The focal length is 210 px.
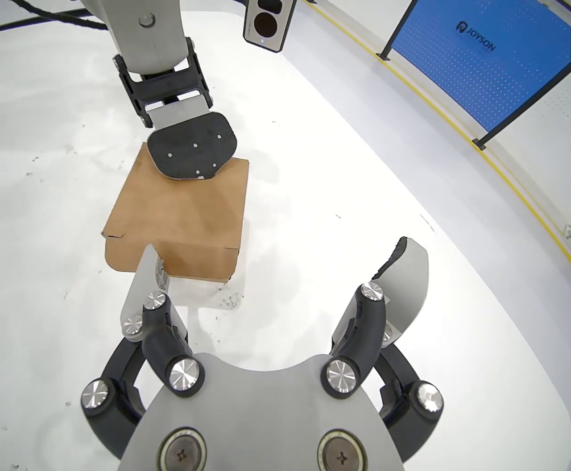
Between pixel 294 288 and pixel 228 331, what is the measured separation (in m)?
0.073

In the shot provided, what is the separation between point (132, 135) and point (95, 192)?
89 millimetres

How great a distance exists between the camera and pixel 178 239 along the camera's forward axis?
14.0cm

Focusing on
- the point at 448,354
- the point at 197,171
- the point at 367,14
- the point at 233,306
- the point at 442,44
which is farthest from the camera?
the point at 367,14

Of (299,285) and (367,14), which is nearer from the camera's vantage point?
(299,285)

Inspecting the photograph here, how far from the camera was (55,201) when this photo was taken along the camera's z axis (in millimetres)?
207

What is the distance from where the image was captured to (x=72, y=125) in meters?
0.252

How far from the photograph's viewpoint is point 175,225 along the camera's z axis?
14.4 cm

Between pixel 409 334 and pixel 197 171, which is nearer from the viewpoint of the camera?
pixel 197 171

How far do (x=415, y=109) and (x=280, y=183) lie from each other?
2452 millimetres

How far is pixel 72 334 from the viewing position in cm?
16.4

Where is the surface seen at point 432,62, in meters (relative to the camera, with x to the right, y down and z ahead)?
(1.642, -1.702, 1.970)

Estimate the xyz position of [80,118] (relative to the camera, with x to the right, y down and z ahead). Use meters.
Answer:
(-0.235, -0.140, 0.258)

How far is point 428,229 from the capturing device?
11.76 inches

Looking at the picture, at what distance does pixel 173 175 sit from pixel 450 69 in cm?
293.9

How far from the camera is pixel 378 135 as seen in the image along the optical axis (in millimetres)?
1608

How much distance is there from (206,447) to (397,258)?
82 millimetres

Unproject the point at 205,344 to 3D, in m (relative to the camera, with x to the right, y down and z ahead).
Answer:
(-0.055, 0.095, 0.181)

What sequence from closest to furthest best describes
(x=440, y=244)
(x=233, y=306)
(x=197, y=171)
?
(x=197, y=171) < (x=233, y=306) < (x=440, y=244)

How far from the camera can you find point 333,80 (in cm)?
183.4

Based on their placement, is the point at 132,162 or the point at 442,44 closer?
the point at 132,162

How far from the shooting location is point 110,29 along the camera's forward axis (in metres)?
0.104

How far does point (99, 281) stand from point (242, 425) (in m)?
0.195
